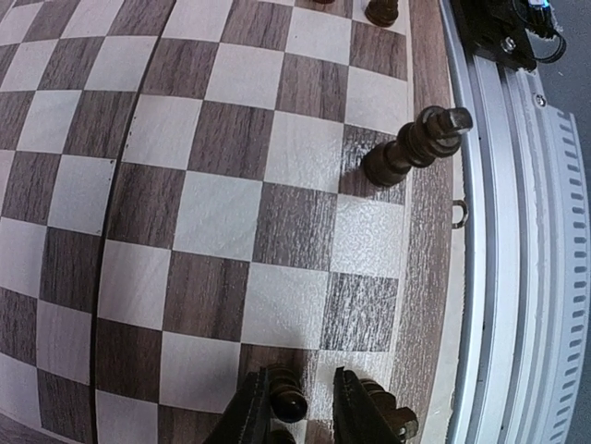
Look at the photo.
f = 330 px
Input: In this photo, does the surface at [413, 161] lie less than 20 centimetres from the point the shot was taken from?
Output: yep
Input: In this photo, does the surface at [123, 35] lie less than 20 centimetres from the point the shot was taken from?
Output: yep
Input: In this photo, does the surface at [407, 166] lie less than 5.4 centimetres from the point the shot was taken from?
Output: nope
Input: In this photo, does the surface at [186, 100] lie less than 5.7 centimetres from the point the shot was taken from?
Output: nope
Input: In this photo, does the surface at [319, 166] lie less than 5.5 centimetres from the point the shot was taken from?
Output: nope
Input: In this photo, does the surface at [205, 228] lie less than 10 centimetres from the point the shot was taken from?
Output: nope
